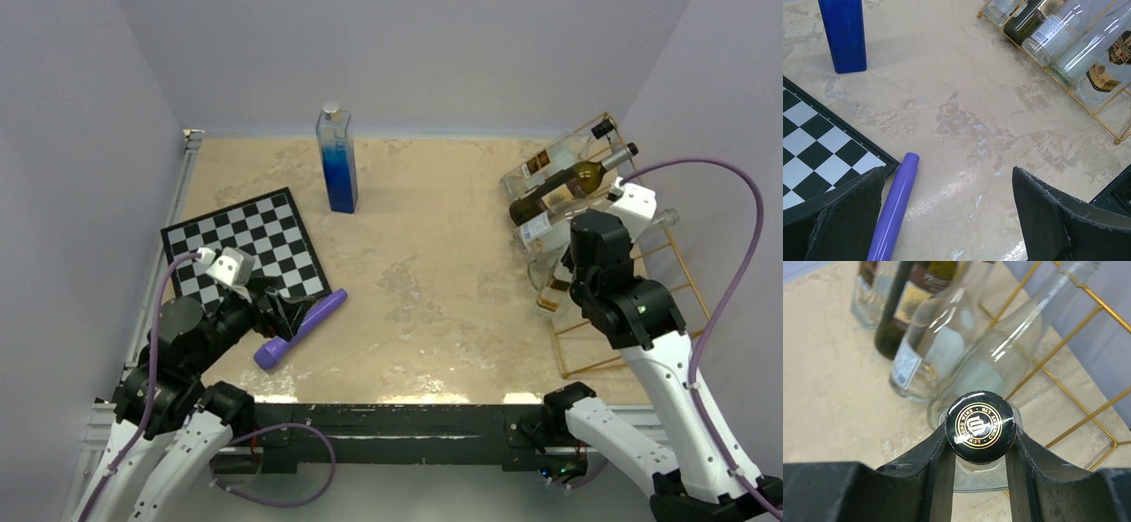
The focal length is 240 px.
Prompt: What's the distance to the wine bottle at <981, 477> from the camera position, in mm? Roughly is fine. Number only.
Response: 380

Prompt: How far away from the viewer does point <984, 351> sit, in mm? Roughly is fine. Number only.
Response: 299

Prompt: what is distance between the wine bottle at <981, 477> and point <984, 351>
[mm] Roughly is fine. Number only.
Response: 208

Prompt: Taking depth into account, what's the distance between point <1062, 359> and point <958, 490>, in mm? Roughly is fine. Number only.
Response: 297

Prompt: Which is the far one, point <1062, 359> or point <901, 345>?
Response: point <1062, 359>

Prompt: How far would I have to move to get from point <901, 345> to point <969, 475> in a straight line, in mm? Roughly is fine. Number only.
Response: 227

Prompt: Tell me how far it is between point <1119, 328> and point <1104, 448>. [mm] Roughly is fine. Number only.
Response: 200

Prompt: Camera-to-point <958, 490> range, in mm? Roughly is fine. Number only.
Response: 374

